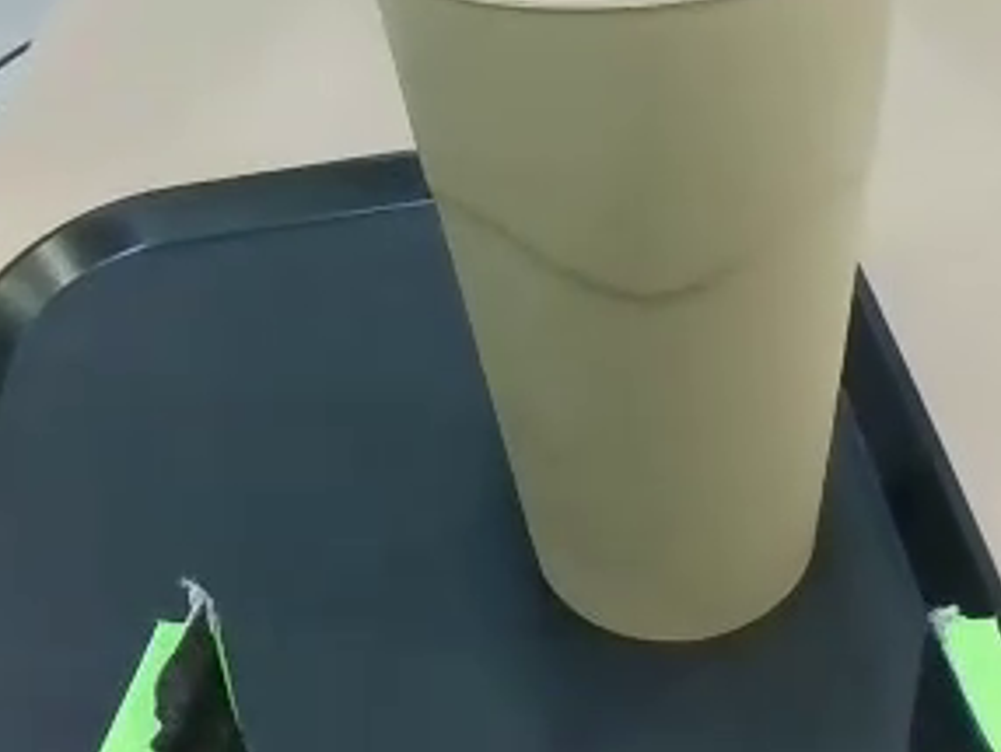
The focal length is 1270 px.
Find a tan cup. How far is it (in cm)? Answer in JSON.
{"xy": [698, 183], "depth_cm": 18.1}
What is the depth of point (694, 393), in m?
0.213
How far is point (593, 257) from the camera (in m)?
0.192
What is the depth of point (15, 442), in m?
0.336
